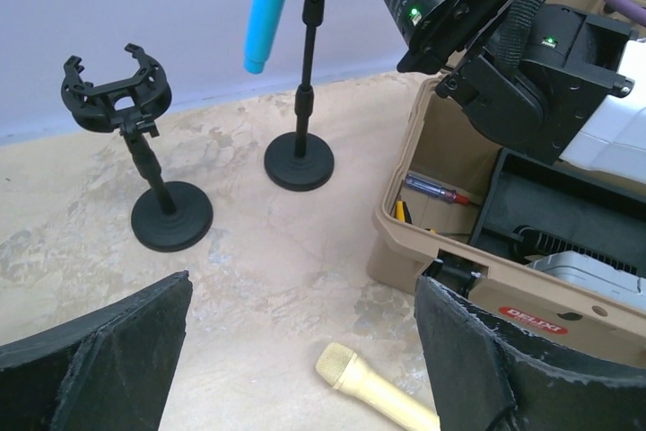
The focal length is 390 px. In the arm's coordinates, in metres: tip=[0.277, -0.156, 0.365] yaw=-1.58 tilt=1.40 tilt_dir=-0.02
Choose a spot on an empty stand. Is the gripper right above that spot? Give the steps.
Empty stand: at (170, 213)
Spot straight below the gripper: (293, 401)
Error right in the picture ≈ -0.179 m
Error up in the picture ≈ 0.228 m
Picture right, in the arm's axes = (cos(yaw), sin(yaw)) = (cos(-1.58), sin(-1.58)) = (-0.009, -1.000)
Picture up, in the arm's axes = (-sin(yaw), cos(yaw)) = (1.000, -0.009)
Move = error right × picture right + error up × picture up = -0.179 × (-0.009, -1.000) + 0.228 × (1.000, -0.009) = (0.230, 0.177) m
Target = tip + move = (0.277, -0.156) + (0.230, 0.177) = (0.507, 0.021) m
Length of the move = √(0.230² + 0.177²) = 0.290 m
Lined up (within 0.02 m)? 0.290 ≥ 0.02, so no
